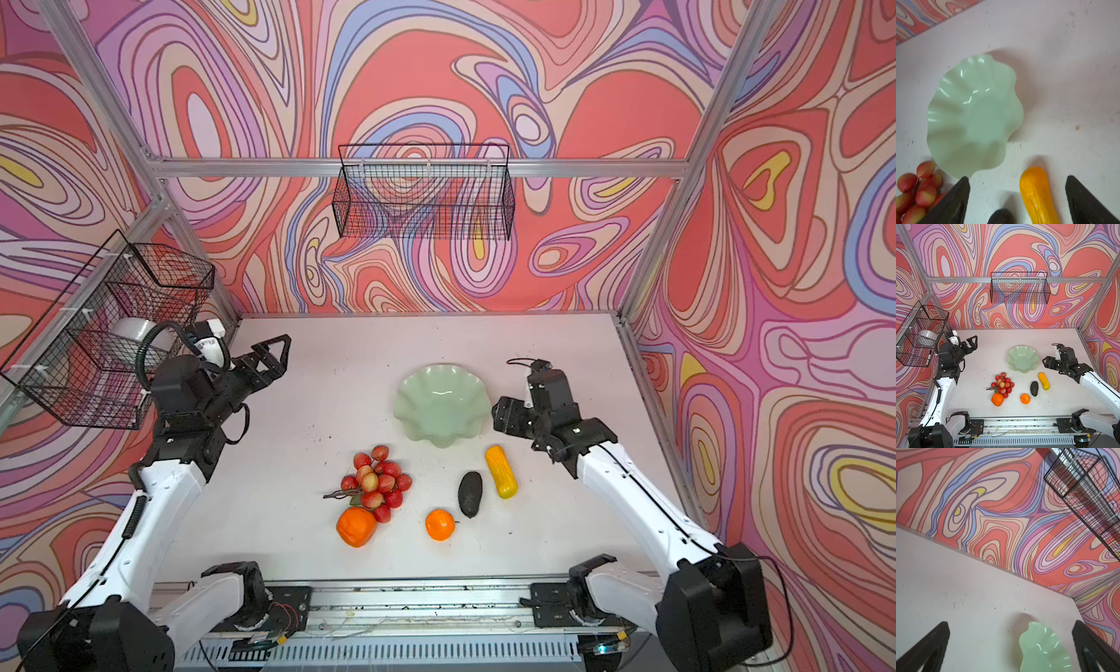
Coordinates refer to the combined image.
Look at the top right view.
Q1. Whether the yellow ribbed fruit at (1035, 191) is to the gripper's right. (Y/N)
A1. Y

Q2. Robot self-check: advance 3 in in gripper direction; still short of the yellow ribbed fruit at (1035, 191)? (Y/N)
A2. N

